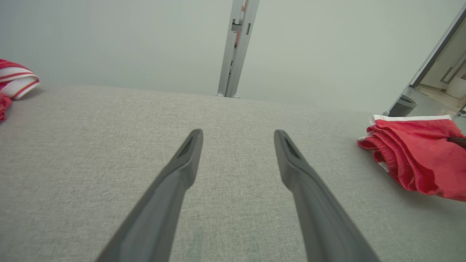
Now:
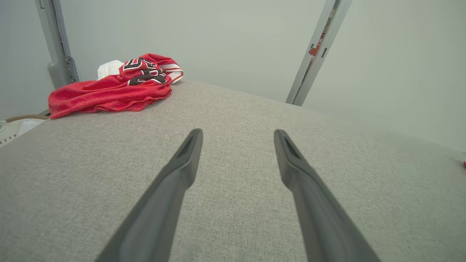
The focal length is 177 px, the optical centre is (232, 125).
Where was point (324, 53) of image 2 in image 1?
[249, 29]
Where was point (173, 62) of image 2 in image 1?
[12, 64]
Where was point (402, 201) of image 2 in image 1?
[348, 212]
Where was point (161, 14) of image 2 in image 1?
out of view
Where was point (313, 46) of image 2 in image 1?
[235, 21]
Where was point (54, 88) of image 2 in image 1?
out of view
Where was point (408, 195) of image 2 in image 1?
[353, 200]
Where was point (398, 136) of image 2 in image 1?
[331, 114]
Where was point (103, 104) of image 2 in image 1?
out of view
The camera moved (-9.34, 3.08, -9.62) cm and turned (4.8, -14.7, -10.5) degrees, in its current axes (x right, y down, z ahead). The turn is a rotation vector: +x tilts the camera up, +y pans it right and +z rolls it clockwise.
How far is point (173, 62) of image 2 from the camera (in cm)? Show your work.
In image 1: (12, 64)
Lens distortion: too large to triangulate
Estimated depth ≈ 41.2 cm
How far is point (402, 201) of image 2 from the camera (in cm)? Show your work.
In image 1: (348, 212)
Lens distortion: too large to triangulate
Estimated depth ≈ 24.9 cm
